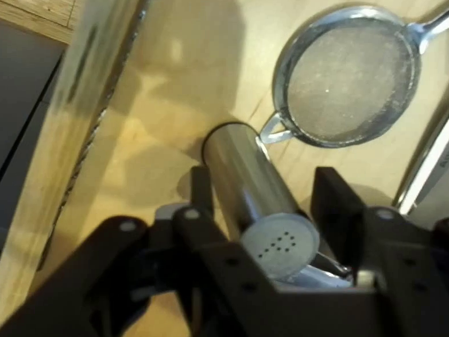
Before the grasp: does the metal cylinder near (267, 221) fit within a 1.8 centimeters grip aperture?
no

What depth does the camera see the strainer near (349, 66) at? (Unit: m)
0.210 meters

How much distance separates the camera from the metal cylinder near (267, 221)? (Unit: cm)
15.5 centimeters

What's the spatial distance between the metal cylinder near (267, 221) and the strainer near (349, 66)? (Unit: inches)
4.0 inches

